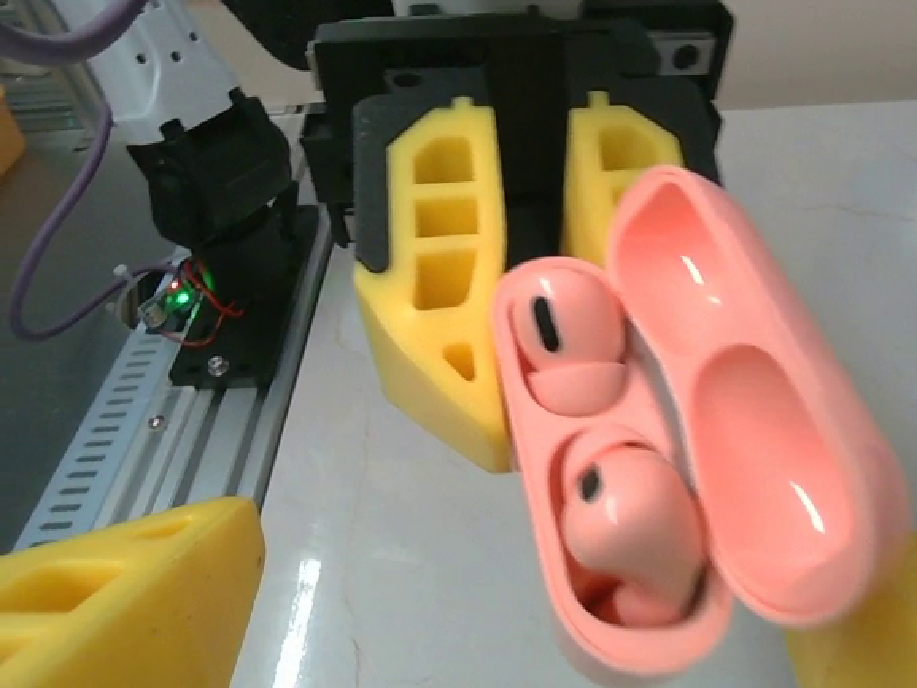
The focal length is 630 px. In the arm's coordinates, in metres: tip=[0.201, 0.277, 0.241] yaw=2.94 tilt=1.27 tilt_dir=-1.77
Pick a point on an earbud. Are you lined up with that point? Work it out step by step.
Earbud: at (630, 517)
Where the gripper would land if lowered straight down: (514, 530)
Error right in the picture ≈ 0.014 m
Error up in the picture ≈ -0.012 m, ignoring height (the point only appears above the landing spot because of the viewpoint)
Picture right, in the arm's axes = (cos(yaw), sin(yaw)) = (cos(2.94), sin(2.94)) = (-0.980, 0.200)
Picture up, in the arm's axes = (-sin(yaw), cos(yaw)) = (-0.200, -0.980)
Move = error right · picture right + error up · picture up = 0.014 · (-0.980, 0.200) + (-0.012) · (-0.200, -0.980) = (-0.011, 0.015) m
Target = tip + move = (0.201, 0.277) + (-0.011, 0.015) = (0.190, 0.292) m
Length of the move = √((-0.011)² + 0.015²) = 0.019 m
Lined up (within 0.02 m)? 0.019 < 0.02, so yes
